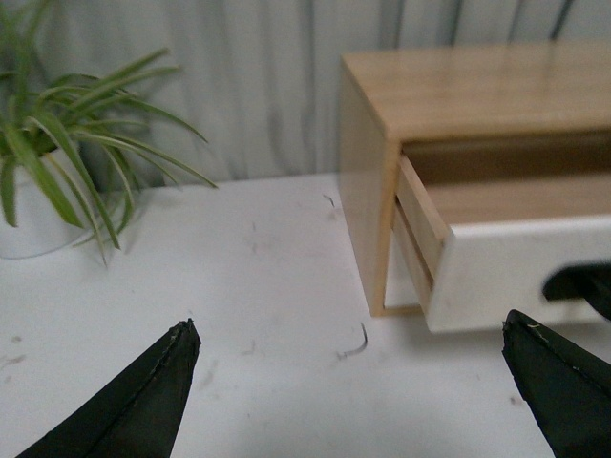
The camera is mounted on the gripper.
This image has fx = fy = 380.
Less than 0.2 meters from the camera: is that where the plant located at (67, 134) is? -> No.
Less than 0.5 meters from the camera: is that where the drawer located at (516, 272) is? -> Yes.
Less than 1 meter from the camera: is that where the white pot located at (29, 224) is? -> Yes.
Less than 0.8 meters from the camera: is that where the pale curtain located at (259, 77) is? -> Yes.
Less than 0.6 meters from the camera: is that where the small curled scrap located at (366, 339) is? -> Yes.
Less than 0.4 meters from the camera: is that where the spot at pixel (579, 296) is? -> Yes.
